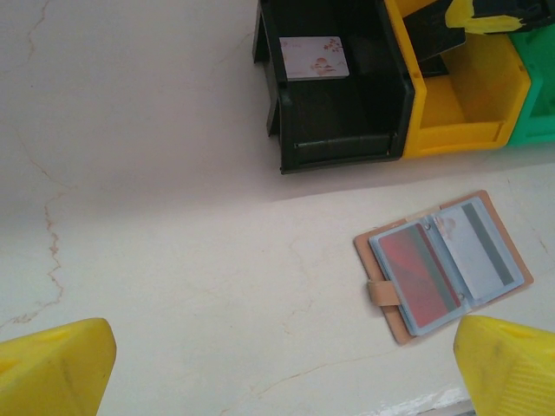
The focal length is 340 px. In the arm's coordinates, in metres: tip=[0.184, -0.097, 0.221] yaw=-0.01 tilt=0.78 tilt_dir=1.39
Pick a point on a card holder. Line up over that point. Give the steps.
Card holder: at (442, 264)
Spot straight below the gripper: (243, 325)
Gap right in the image ≈ 0.186 m
Gap up in the image ≈ 0.053 m
Image right, in the arm's axes = (cos(yaw), sin(yaw)) = (cos(-0.01), sin(-0.01)) = (1.000, -0.010)
Image up, in the arm's axes = (-sin(yaw), cos(yaw)) = (0.010, 1.000)
Move = gap right * image right + gap up * image up = 0.186 * (1.000, -0.010) + 0.053 * (0.010, 1.000) = (0.187, 0.051) m
New position = tip + move = (0.184, -0.097) + (0.187, 0.051) = (0.371, -0.046) m
Length of the move = sqrt(0.187^2 + 0.051^2) = 0.194 m
Lined up before moving (within 0.02 m)? 0.194 >= 0.02, so no
